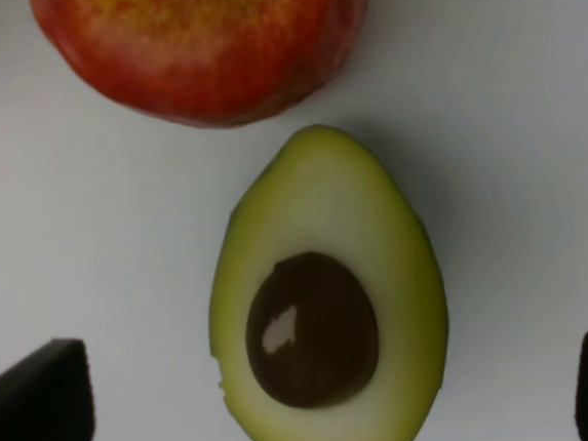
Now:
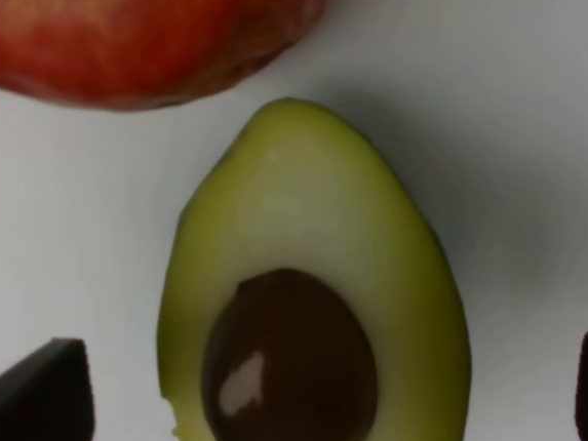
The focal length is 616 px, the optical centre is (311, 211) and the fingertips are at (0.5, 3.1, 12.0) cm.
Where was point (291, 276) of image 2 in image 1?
[316, 258]
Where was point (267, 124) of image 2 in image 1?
[300, 144]
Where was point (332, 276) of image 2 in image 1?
[347, 259]
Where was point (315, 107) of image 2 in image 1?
[337, 131]
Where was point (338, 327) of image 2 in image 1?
[348, 294]
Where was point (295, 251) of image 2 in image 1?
[319, 240]
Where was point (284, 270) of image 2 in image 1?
[311, 253]
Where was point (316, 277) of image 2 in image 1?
[334, 259]
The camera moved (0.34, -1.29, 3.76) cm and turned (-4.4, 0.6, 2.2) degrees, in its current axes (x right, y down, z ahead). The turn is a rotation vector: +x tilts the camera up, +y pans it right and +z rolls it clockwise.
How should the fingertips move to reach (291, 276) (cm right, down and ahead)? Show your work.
Same point in image 1: (316, 258)
Lens distortion: small
With the camera's turn undone = (316, 258) rotated by (4.4, -0.6, -2.2) degrees = (310, 211)
Shift in y = 211 - 276 = -65 px
Pixels from centre = 211 - 211 = 0 px
Depth = (focal length * move down - pixels from centre * move ahead) / shift = (616 * (-1.29) - 0 * 3.76) / (-65) = (-794.64 - 0) / (-65) = -794.64 / (-65) = 12.2 cm
Right of the camera = (x - centre x) * depth / focal length = (291 - 311) * 12.2 / 616 = -0.4 cm
Down from the camera = (y - centre y) * depth / focal length = (276 - 211) * 12.2 / 616 = 1.3 cm
From the fingertips = (right, down, depth) - fingertips = (-0.4, 1.3, 12.2) - (0.5, 3.1, 12.0) = (-0.9, -1.8, 0.2) cm
Would closing now pinch that exact spot? maybe
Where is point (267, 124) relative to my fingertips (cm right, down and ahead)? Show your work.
Same point in image 1: (300, 144)
Lens distortion: small
With the camera's turn undone = (300, 144) rotated by (4.4, -0.6, -2.2) degrees = (290, 96)
Shift in y = 96 - 124 = -28 px
Pixels from centre = 96 - 211 = -115 px
Depth = (focal length * move down - pixels from centre * move ahead) / shift = (616 * (-1.29) - (-115) * 3.76) / (-28) = (-794.64 - (-432.4)) / (-28) = -362.24 / (-28) = 12.9 cm
Right of the camera = (x - centre x) * depth / focal length = (267 - 311) * 12.9 / 616 = -0.9 cm
Down from the camera = (y - centre y) * depth / focal length = (124 - 211) * 12.9 / 616 = -1.8 cm
From the fingertips = (right, down, depth) - fingertips = (-0.9, -1.8, 12.9) - (0.5, 3.1, 12.0) = (-1.4, -4.9, 0.9) cm
Would closing now pinch that exact spot? no
